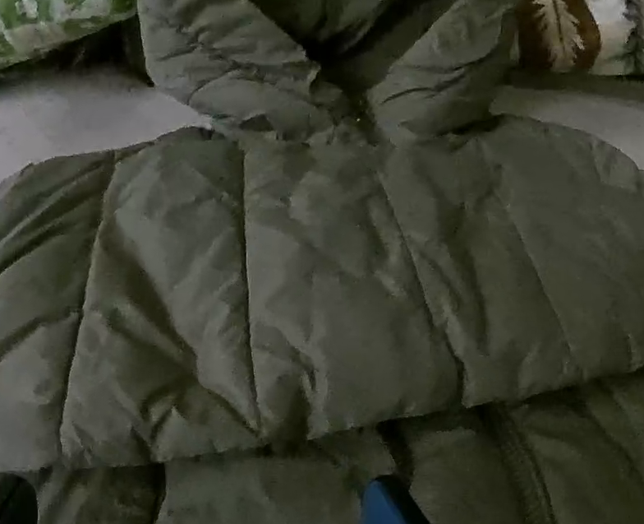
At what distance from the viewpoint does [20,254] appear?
202 mm

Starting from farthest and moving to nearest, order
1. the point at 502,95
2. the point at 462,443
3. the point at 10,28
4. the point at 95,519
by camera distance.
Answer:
the point at 502,95 > the point at 10,28 > the point at 462,443 > the point at 95,519

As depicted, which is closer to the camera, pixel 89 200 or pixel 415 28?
pixel 89 200

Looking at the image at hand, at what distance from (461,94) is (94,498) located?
0.341m

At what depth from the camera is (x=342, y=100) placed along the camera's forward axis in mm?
347

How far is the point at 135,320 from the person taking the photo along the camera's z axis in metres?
0.185

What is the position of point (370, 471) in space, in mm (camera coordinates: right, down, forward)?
(20, 75, 173)

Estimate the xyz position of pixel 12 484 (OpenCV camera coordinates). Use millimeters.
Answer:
(-64, 46, 84)

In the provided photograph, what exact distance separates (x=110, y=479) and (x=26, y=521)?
7.8 centimetres

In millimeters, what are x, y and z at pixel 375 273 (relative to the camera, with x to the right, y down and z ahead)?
(23, 4, 210)

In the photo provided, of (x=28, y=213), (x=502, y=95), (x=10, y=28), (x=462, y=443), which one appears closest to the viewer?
(x=462, y=443)

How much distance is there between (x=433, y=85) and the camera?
343 mm

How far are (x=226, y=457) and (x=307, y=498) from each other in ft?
0.110

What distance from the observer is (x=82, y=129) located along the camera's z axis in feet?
1.288

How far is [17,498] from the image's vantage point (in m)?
0.082

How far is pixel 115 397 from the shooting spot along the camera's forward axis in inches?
6.32

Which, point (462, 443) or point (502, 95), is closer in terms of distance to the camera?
point (462, 443)

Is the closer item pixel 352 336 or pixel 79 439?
pixel 79 439

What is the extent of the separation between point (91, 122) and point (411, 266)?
12.83 inches

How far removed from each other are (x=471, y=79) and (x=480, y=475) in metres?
0.282

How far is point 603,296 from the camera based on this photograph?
252mm

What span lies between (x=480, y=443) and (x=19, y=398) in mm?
182

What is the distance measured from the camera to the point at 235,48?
12.53 inches
